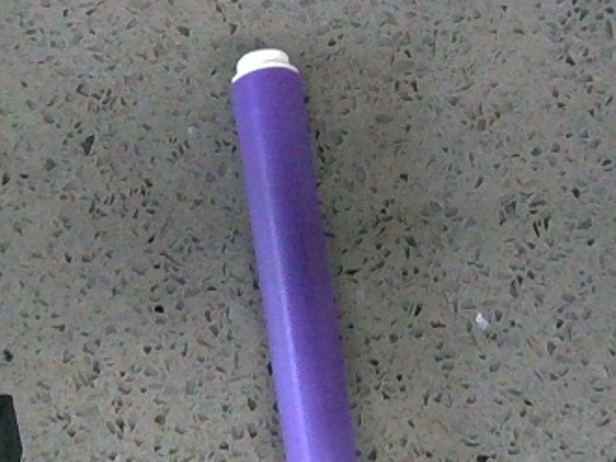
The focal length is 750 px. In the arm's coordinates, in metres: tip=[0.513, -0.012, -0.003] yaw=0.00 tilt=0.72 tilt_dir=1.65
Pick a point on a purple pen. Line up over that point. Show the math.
Purple pen: pixel (267, 84)
Going straight down, the gripper lands at: (298, 425)
Offset right in the image: about -0.008 m
Offset up in the image: about 0.071 m
Image right, in the arm's axes = (cos(yaw), sin(yaw)) = (cos(0.00), sin(0.00)) = (1.000, 0.000)
Image up, in the arm's axes = (-sin(yaw), cos(yaw)) = (0.000, 1.000)
Move = offset right * image right + offset up * image up = -0.008 * (1.000, 0.000) + 0.071 * (0.000, 1.000) = (-0.008, 0.071) m
Goal = tip + move = (0.513, -0.012) + (-0.008, 0.071) = (0.505, 0.059) m
Distance to move = sqrt((-0.008)^2 + 0.071^2) = 0.071 m
Lined up before moving (within 0.02 m)? 0.071 >= 0.02, so no
